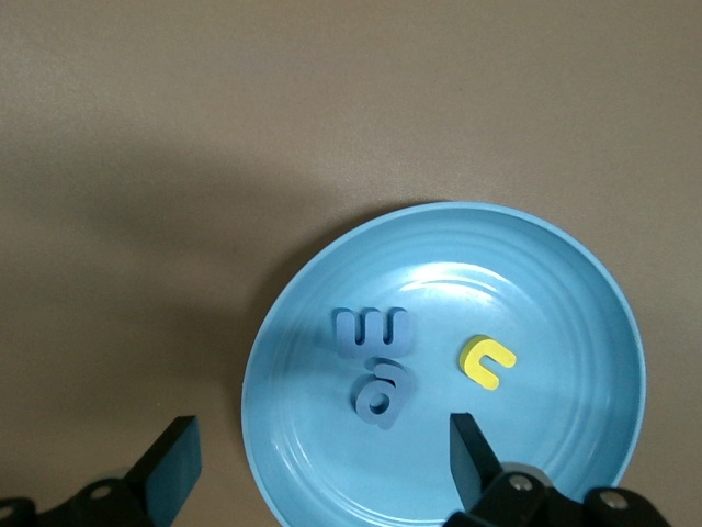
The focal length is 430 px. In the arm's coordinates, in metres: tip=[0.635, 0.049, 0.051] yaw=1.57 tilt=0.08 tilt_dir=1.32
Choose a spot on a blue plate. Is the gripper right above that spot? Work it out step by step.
Blue plate: pixel (570, 331)
Going straight down, the gripper lands at: (323, 370)
Error right in the image ≈ 0.129 m
Error up in the image ≈ 0.016 m
Image right, in the arm's axes = (cos(yaw), sin(yaw)) = (cos(1.57), sin(1.57)) = (0.001, 1.000)
Image up, in the arm's axes = (-sin(yaw), cos(yaw)) = (-1.000, 0.001)
Move = error right * image right + error up * image up = 0.129 * (0.001, 1.000) + 0.016 * (-1.000, 0.001) = (-0.016, 0.129) m
Target = tip + move = (0.635, 0.049) + (-0.016, 0.129) = (0.619, 0.178) m
Length of the move = sqrt((-0.016)^2 + 0.129^2) = 0.130 m
Lined up (within 0.02 m)? 0.130 >= 0.02, so no
